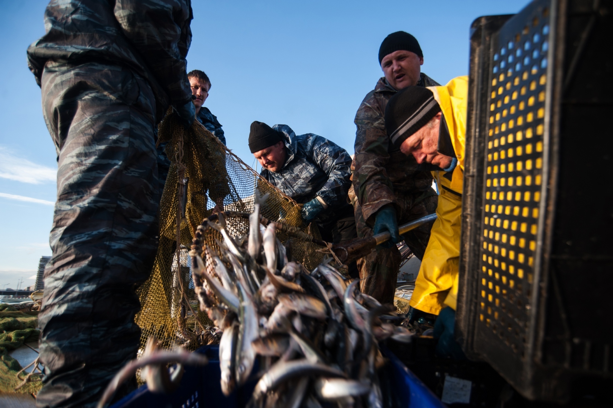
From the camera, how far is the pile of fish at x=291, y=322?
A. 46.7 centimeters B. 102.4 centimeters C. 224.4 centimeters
B. 102.4 centimeters
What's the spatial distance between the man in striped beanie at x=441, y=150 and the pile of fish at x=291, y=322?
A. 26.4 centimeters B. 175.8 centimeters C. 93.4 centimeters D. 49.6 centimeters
C. 93.4 centimeters
